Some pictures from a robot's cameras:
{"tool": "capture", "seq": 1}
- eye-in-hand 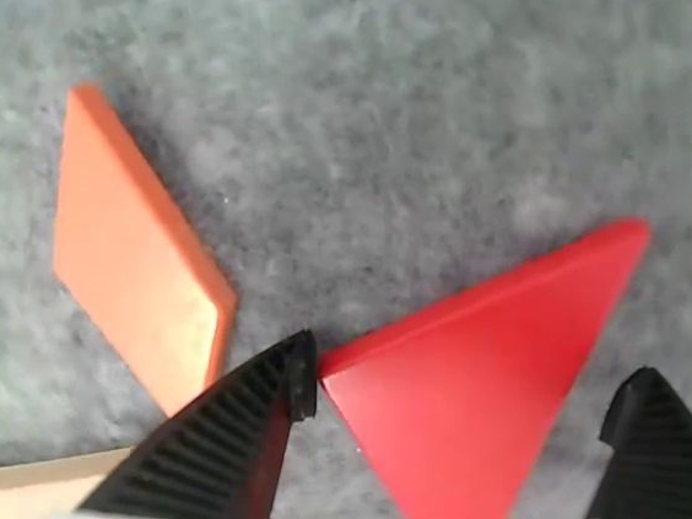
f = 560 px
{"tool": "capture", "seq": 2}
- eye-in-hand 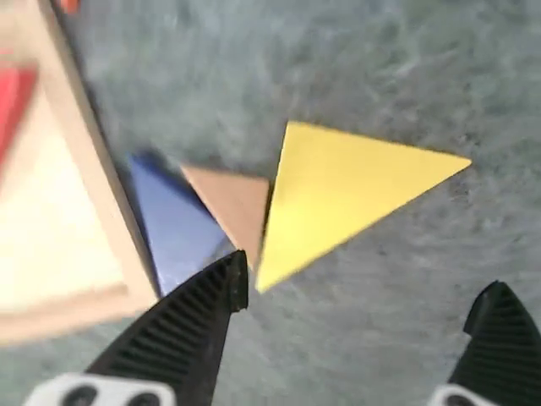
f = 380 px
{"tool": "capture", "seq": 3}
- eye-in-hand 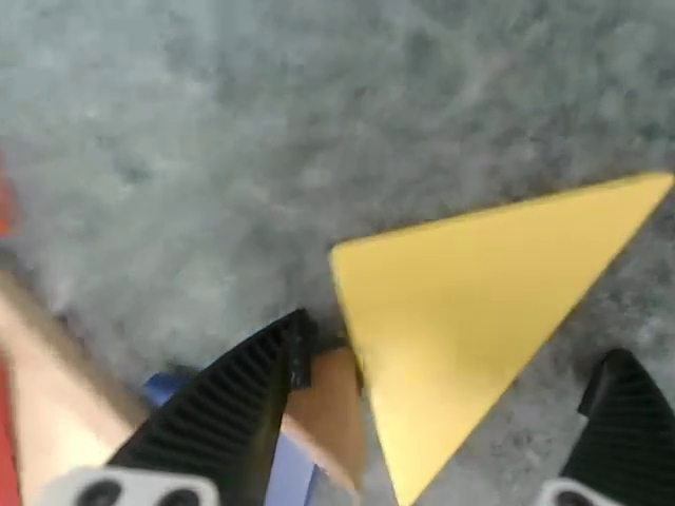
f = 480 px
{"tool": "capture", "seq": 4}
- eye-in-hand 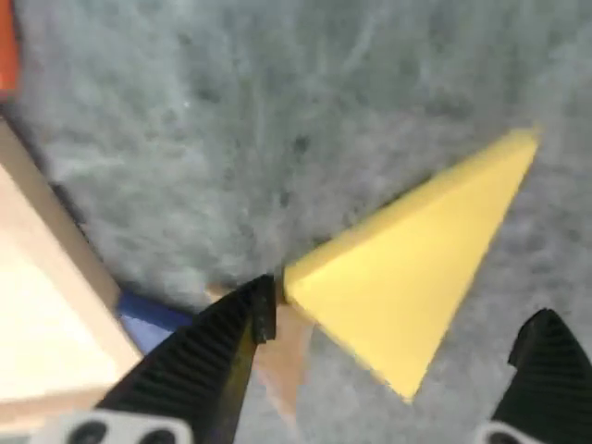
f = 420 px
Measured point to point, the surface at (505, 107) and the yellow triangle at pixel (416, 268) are 4.8 cm apart.
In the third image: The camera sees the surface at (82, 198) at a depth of 12.0 cm.
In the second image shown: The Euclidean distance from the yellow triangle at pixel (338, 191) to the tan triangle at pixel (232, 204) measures 4.2 cm.
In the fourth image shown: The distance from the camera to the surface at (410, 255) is 11.6 cm.
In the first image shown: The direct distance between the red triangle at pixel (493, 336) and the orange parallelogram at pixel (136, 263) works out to 7.1 cm.
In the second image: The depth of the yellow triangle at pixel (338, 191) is 14.9 cm.
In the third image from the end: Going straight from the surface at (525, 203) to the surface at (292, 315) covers 10.7 cm.
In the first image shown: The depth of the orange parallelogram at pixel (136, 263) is 10.5 cm.
